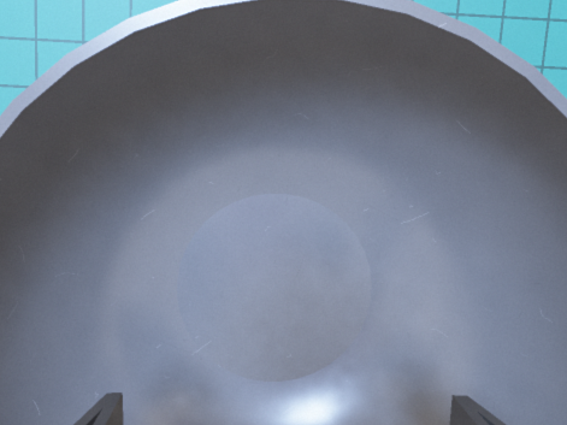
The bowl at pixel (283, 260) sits 7.8 inches from the camera.
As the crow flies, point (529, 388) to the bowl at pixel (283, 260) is 3.6 inches.
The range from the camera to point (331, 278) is 7.9 inches.
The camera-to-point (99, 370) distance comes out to 7.1 inches.
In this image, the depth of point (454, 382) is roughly 7.5 inches.
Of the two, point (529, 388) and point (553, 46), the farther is point (553, 46).
